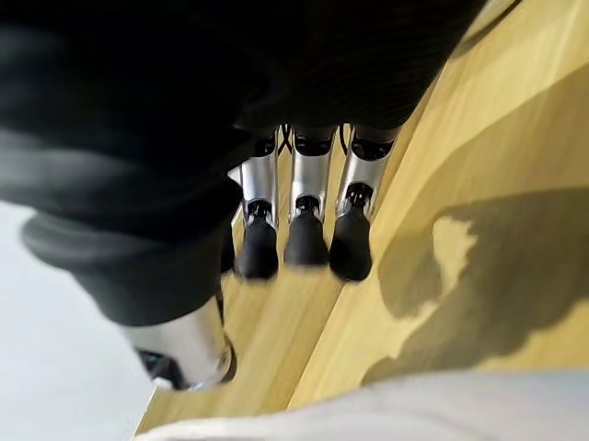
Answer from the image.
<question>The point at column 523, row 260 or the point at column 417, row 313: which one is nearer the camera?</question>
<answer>The point at column 523, row 260</answer>
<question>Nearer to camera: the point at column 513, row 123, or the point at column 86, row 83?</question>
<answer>The point at column 86, row 83</answer>
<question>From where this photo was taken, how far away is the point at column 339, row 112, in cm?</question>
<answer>Around 6.8 cm</answer>
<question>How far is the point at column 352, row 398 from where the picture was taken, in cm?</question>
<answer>Around 9.2 cm</answer>
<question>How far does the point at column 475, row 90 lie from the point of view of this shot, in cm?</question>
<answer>Around 10.6 cm</answer>
